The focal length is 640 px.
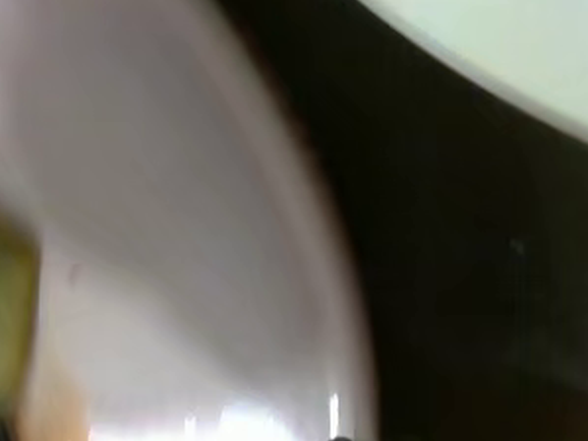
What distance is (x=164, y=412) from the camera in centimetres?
12.4

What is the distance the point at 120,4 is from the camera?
0.351 feet

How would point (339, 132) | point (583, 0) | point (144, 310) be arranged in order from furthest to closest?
1. point (144, 310)
2. point (339, 132)
3. point (583, 0)

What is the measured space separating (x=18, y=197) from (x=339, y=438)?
0.077m

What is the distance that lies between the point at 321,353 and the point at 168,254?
0.107 feet

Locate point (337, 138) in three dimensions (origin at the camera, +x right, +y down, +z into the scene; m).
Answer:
(0.007, -0.012, 0.096)

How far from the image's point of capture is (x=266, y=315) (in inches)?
4.25

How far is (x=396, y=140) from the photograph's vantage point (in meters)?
0.091

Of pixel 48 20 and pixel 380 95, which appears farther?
pixel 48 20

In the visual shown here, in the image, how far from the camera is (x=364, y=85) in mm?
92

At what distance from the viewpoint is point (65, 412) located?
136 mm

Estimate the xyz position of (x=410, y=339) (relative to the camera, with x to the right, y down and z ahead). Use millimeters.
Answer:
(18, 18, 97)

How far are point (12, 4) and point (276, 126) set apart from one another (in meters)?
0.054

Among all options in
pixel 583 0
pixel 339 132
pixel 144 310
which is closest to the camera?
pixel 583 0

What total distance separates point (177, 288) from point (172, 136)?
2.7 centimetres

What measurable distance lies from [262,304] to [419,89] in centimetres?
4.4

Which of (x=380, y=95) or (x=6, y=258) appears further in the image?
(x=6, y=258)

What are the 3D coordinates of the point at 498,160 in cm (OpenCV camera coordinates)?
(2.8, -0.8, 8.5)

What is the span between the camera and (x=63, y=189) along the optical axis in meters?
0.123

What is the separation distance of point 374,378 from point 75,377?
0.064m

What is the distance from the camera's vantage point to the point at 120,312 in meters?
0.123

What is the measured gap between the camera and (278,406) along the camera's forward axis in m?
0.111

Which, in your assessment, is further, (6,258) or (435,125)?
(6,258)
